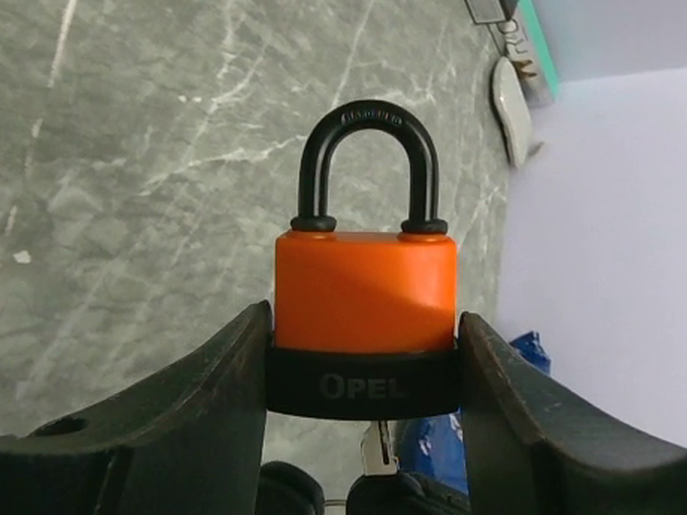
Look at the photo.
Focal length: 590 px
Operator: Estimate how far from the lens the orange-bodied padlock at pixel (365, 298) is.
1: 246mm
2: 470mm
3: 67mm
4: 128mm
Robot: 4
Operator: How much deeper does the spot at pixel (210, 412) sit in the image than the spot at pixel (654, 445)?
1: 24mm
2: 49mm
3: 101mm
Robot: 1
Operator: Using depth, how far is the spot at pixel (303, 310) from the spot at pixel (113, 187)?
1: 470mm
2: 132mm
3: 308mm
4: 201mm
Robot: 4
Operator: Depth-wise, the spot at pixel (303, 310) or the spot at pixel (113, 187): which comes first?
1: the spot at pixel (303, 310)
2: the spot at pixel (113, 187)
Robot: 1
Operator: For this image, determine the depth of the spot at pixel (44, 113).
1: 158mm
2: 54mm
3: 269mm
4: 92mm
Robot: 3
Operator: What's the distance from my viewpoint to the spot at pixel (193, 237)?
1: 702mm
2: 340mm
Robot: 2
